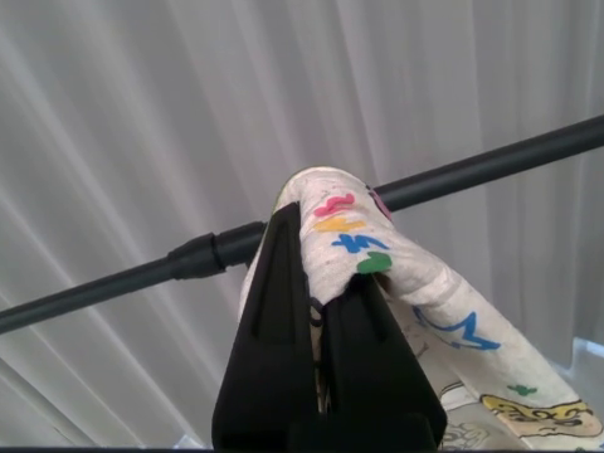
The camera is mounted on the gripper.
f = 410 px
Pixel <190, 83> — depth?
808 millimetres
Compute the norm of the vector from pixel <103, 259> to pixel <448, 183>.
934 millimetres
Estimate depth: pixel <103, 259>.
1007 millimetres
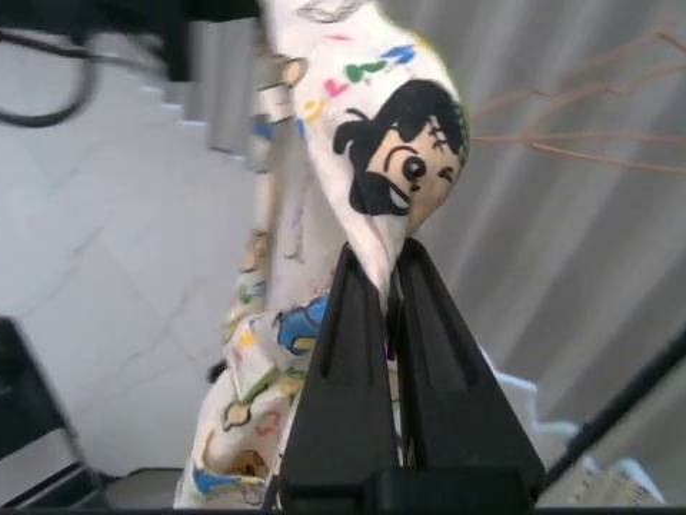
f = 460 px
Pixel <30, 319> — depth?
1310 millimetres
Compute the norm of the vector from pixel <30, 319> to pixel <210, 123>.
1180 millimetres
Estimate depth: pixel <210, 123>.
2137 millimetres
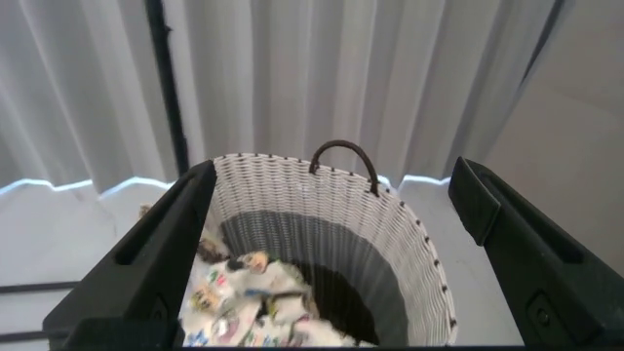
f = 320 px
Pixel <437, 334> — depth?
406 millimetres
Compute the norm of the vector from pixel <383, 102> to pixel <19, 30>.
1182 millimetres
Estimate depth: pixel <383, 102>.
1170 millimetres
